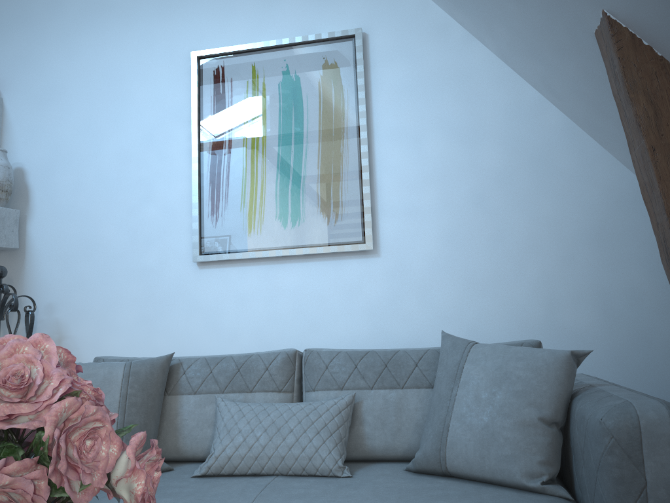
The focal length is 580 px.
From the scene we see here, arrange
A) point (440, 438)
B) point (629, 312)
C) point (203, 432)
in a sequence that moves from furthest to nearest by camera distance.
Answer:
1. point (629, 312)
2. point (203, 432)
3. point (440, 438)

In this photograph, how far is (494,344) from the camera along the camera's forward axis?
2.02 meters

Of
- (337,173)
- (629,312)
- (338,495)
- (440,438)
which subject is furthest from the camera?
(337,173)

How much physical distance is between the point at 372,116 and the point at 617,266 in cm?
140

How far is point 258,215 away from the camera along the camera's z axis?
305 cm

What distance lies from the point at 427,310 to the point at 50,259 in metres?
2.13

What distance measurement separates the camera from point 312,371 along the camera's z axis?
7.53 ft

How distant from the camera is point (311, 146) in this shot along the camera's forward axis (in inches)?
120

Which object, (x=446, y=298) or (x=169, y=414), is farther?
(x=446, y=298)

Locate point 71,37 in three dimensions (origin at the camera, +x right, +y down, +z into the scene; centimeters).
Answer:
(-157, -128, 346)

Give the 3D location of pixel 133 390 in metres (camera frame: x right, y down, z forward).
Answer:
(-0.76, 0.52, 2.19)

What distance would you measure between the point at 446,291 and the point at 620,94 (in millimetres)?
1202

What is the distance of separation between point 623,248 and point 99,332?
271cm

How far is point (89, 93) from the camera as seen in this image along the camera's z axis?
338 centimetres

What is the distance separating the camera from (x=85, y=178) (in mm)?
3315

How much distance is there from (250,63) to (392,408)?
202cm

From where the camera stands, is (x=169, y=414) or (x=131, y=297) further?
(x=131, y=297)

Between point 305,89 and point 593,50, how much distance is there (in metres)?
1.44

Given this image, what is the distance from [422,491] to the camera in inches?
68.4

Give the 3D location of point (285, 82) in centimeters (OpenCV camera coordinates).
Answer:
(-27, -90, 311)

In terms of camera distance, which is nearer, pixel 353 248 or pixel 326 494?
pixel 326 494

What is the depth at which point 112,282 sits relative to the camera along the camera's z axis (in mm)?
3197

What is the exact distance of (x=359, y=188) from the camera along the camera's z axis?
296 cm
